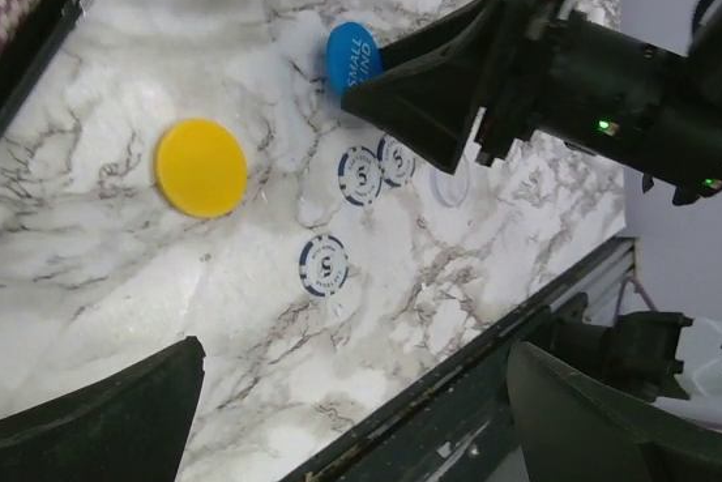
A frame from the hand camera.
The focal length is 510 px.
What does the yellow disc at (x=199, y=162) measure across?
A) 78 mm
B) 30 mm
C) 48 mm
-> C
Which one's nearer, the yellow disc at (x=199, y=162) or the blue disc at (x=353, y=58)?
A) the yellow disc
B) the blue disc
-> A
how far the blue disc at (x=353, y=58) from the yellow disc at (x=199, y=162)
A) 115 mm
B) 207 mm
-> A
